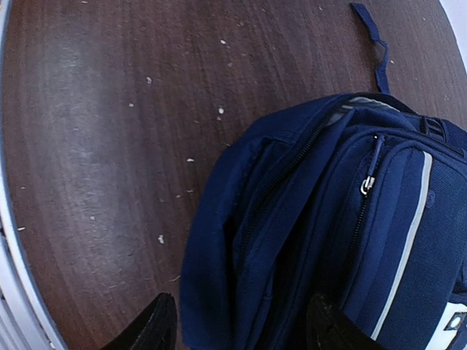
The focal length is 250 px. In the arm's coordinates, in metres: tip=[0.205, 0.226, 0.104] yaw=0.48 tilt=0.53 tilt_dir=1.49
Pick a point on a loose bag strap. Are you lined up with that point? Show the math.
Loose bag strap: pixel (376, 37)
Spot straight below the gripper: (223, 279)
Error right in the picture ≈ 0.202 m
Error up in the picture ≈ 0.219 m
Picture right, in the arm's axes = (cos(yaw), sin(yaw)) = (cos(0.48), sin(0.48)) = (0.887, 0.462)
Picture up, in the arm's axes = (-sin(yaw), cos(yaw)) = (-0.462, 0.887)
Move = error right * picture right + error up * picture up = 0.202 * (0.887, 0.462) + 0.219 * (-0.462, 0.887) = (0.078, 0.288) m
Goal = tip + move = (0.205, 0.226) + (0.078, 0.288) = (0.283, 0.514) m
Distance to move = sqrt(0.078^2 + 0.288^2) = 0.298 m
Lined up (within 0.02 m)? 0.298 >= 0.02, so no
